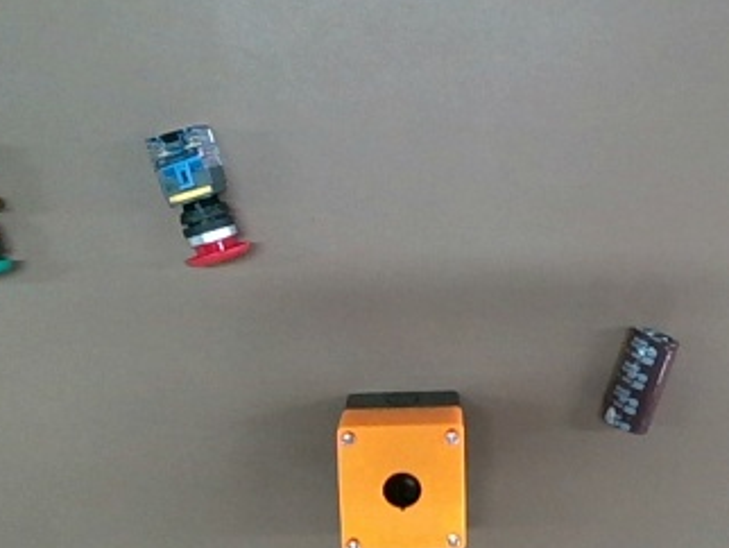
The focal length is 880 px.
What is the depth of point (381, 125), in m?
0.526
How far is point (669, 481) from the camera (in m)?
0.578
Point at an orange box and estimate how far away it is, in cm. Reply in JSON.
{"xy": [399, 442], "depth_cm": 49.8}
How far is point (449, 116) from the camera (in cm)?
52.7
